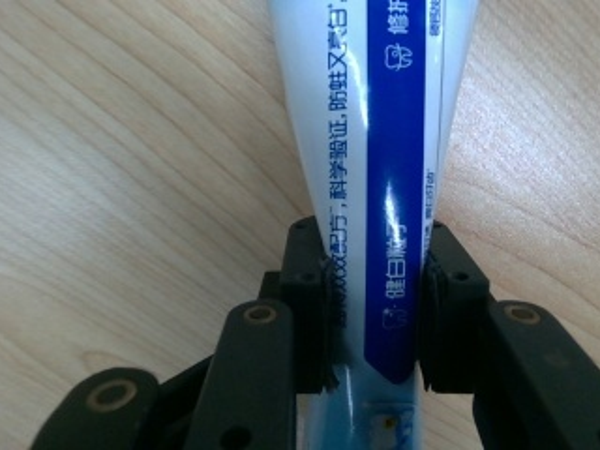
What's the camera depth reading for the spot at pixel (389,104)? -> Roughly 70 millimeters.
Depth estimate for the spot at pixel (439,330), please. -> The camera is 71 millimeters from the spot at pixel (439,330).
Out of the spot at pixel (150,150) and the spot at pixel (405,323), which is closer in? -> The spot at pixel (405,323) is nearer.
